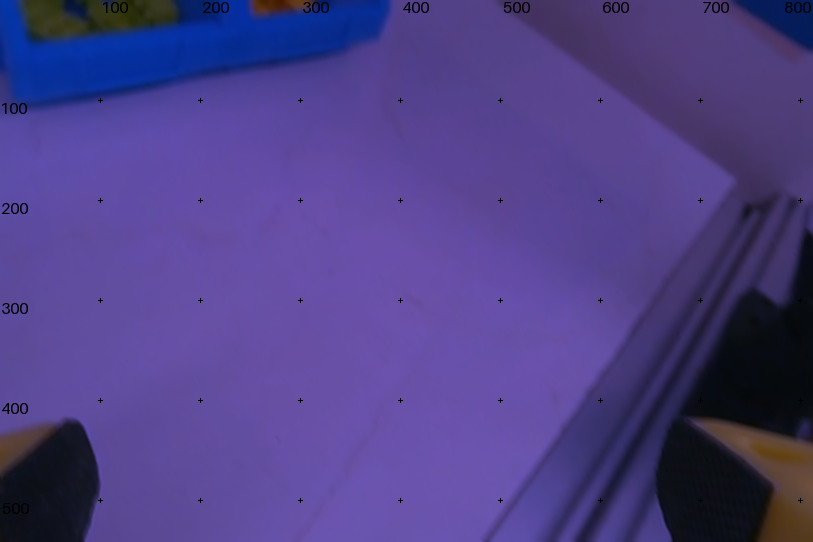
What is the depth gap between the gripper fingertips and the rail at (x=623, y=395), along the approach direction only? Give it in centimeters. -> 26.1 cm.
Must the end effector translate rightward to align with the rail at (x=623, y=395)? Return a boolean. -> True
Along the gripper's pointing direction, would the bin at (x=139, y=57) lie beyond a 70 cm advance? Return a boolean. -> False
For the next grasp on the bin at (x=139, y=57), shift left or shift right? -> Left.
